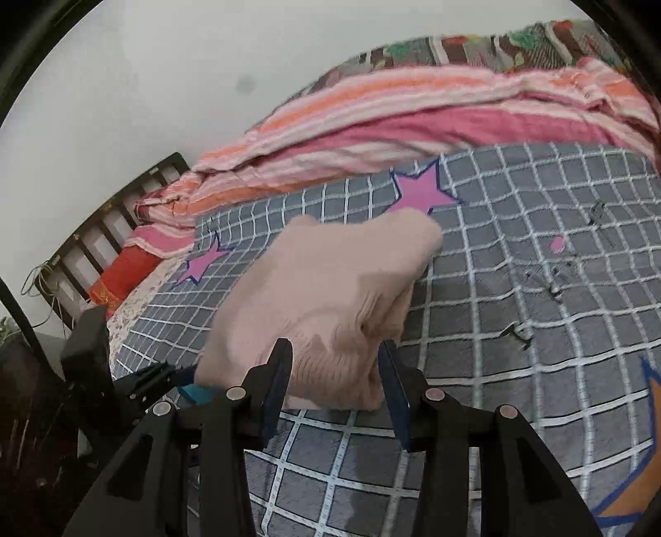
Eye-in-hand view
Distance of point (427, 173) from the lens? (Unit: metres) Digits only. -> 0.329
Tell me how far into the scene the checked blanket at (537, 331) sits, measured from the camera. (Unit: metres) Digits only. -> 0.141
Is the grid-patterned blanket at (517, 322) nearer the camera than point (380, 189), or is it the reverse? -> grid-patterned blanket at (517, 322)
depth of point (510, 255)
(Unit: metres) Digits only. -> 0.210
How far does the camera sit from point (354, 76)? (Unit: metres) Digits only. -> 0.379
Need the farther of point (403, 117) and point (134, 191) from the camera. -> point (134, 191)
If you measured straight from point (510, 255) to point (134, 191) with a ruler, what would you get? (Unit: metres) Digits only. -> 1.352
